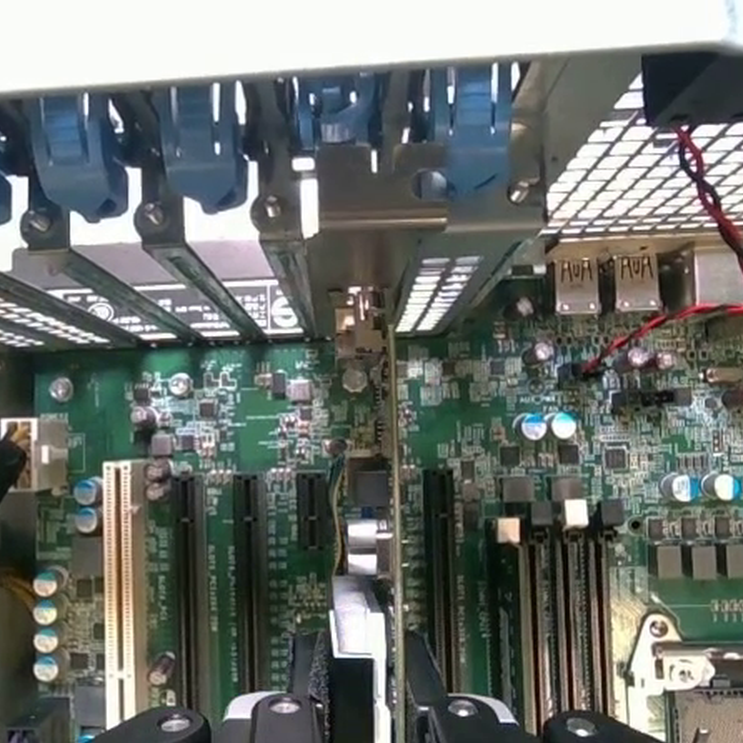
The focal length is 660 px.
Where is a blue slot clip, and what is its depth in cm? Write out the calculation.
Pixel: (194, 140)
Edge pixels: (164, 155), (240, 143)
Size in the image = √((240 - 164)² + (155 - 143)²) = 77 px
Actual size ≈ 1.1 cm
Depth = focal length · actual size / size in the image = 660 · 1.1 / 77 = 9.4 cm
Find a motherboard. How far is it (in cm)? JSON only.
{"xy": [224, 402], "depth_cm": 22.1}
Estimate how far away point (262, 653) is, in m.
0.214
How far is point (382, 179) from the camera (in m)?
0.107
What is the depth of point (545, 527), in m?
0.197
